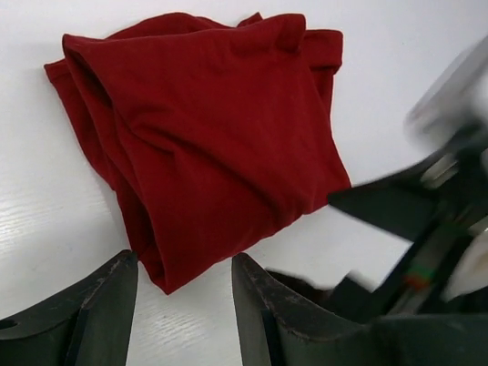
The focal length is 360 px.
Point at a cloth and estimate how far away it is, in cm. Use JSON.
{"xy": [199, 116], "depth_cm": 24.4}
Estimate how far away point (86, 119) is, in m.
0.26
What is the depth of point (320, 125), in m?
0.33
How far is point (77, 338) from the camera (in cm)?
7.6
